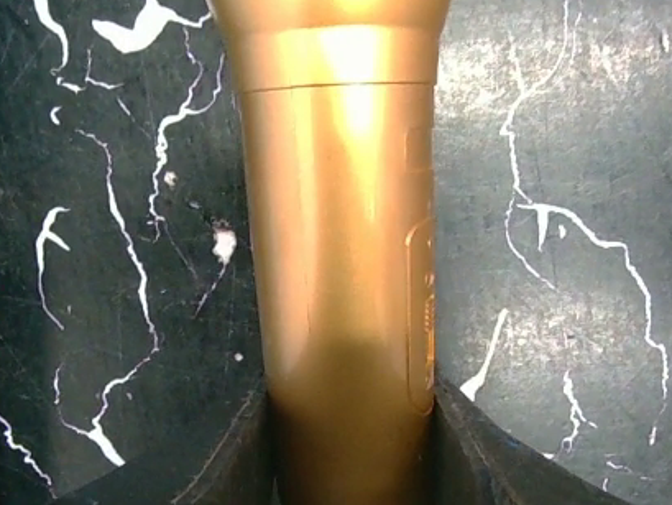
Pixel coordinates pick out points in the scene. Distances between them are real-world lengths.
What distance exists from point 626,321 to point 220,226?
3.75 inches

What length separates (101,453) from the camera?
0.152 m

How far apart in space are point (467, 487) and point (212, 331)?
3.05 inches

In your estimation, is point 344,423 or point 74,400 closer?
point 344,423

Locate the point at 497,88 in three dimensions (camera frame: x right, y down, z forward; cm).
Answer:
(3.4, -3.5, 13.9)

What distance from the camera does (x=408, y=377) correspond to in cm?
11.5

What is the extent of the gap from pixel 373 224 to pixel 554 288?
0.197 feet

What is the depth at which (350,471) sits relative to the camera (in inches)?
4.50

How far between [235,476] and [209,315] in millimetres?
62

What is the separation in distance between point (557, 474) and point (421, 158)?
0.055m

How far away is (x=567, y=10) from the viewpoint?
137 millimetres

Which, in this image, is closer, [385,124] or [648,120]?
[385,124]

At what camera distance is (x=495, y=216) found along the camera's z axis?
14.3 centimetres

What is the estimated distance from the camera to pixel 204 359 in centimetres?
14.9

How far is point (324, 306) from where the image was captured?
109 mm

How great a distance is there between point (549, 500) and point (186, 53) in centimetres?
11.2

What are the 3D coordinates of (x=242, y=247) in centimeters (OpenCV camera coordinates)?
(-2.1, -0.1, 14.5)

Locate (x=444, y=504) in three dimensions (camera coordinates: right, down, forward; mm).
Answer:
(19, 43, 107)

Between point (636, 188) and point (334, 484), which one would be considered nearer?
point (334, 484)

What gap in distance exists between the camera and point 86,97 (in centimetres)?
14.1

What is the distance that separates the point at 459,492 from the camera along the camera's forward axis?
9.4cm
